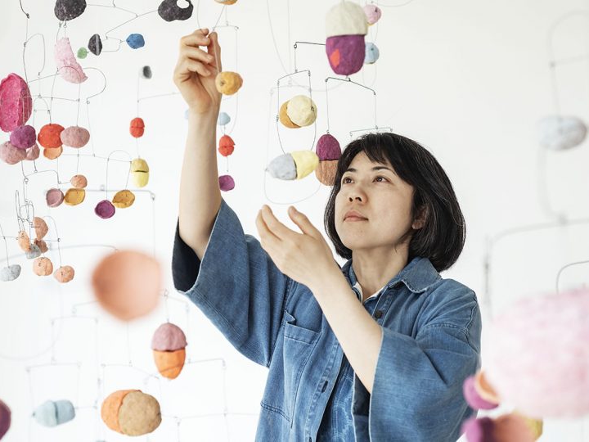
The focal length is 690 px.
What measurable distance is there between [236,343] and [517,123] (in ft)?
2.58

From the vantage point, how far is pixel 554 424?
1.32 meters

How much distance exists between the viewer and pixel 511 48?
1.34 m

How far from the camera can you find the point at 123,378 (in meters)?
1.37

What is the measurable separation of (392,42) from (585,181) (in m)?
0.47

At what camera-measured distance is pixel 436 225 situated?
861 millimetres

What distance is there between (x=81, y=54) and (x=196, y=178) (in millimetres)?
327

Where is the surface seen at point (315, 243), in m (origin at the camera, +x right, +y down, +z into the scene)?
(0.02, 0.02, 0.63)

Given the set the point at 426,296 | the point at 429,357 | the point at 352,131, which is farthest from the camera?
the point at 352,131

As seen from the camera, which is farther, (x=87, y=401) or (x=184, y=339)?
(x=87, y=401)

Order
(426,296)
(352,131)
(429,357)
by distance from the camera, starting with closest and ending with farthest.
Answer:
(429,357), (426,296), (352,131)

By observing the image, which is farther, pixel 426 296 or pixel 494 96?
pixel 494 96

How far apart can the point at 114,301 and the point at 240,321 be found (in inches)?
20.9

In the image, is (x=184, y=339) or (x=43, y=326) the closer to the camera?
(x=184, y=339)

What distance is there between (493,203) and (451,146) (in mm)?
138

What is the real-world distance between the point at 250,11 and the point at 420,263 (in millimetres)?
768

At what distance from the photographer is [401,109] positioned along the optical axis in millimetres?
1350

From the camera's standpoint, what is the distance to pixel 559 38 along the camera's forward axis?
1353mm

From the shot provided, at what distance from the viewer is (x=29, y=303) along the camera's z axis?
4.46 ft

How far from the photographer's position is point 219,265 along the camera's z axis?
2.61 ft

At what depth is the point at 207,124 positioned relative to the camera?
737mm

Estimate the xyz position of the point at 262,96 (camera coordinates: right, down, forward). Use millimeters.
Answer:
(-65, -249, 1382)

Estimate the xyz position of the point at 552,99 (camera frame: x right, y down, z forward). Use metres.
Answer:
(0.50, -0.24, 1.34)
